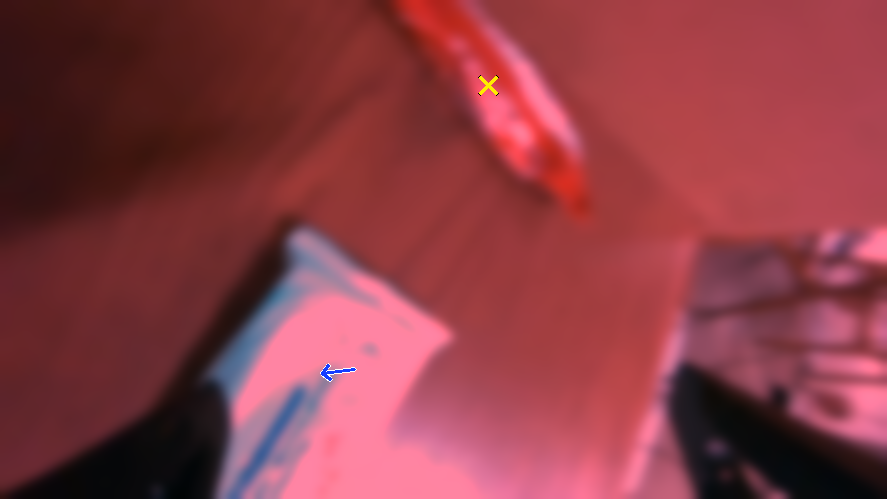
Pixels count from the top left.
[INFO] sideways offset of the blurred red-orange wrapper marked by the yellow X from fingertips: 2.6 centimetres to the right
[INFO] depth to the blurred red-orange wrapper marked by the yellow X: 24.9 centimetres
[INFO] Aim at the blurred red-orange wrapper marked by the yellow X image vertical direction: up
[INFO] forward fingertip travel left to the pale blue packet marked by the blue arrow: 8.1 centimetres
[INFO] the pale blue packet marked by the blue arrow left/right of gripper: left
